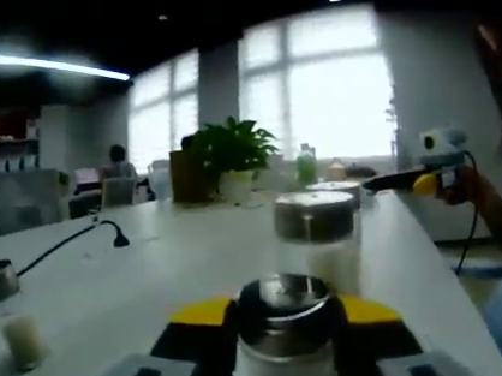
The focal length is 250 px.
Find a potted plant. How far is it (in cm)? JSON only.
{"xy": [233, 149], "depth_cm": 102.1}
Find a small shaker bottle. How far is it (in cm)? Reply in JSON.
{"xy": [318, 246], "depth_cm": 15.1}
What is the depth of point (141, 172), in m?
3.679
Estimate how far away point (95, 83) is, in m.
3.413
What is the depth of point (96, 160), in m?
4.203
